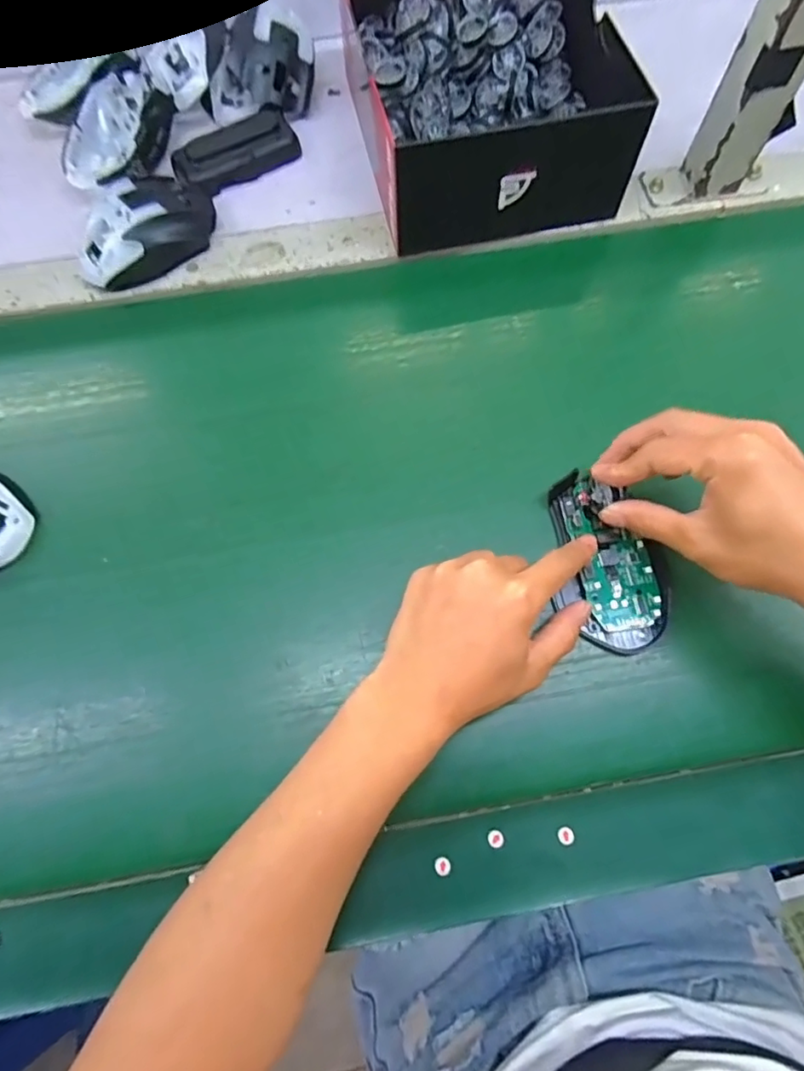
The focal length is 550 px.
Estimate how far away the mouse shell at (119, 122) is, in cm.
47.2
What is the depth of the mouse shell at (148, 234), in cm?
43.6
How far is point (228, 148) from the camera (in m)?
0.461
